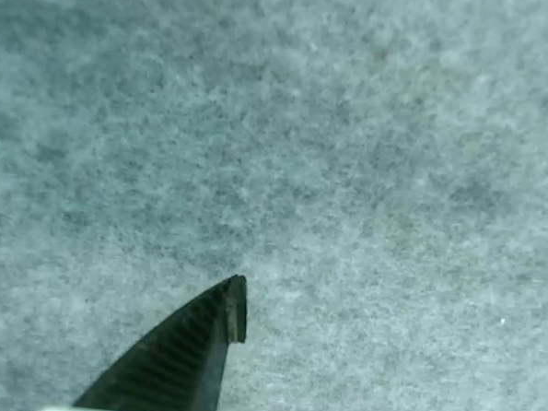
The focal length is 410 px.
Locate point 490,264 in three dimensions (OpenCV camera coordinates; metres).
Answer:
(0.068, 0.018, 0.131)

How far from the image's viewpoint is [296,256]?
0.13 m

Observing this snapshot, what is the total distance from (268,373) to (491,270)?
79 millimetres

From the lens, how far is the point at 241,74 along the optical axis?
0.11 m

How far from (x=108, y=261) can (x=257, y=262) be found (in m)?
0.05

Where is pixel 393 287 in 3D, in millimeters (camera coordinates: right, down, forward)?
(38, 26, 132)

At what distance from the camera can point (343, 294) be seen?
0.13 m

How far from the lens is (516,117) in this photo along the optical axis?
116 mm

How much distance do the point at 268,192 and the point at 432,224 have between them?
0.05 meters

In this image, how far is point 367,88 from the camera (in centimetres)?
11.4

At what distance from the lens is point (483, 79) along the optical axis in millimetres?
113

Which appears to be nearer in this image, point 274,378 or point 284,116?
point 284,116

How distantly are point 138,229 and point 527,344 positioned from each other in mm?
132

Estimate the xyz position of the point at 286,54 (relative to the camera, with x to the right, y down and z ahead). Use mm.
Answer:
(3, -40, 112)

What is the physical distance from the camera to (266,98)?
115 mm

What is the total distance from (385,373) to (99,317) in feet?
0.31

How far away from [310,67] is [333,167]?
28mm

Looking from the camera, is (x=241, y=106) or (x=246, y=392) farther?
(x=246, y=392)

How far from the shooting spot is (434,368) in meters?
0.14

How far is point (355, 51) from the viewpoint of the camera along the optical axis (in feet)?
0.36
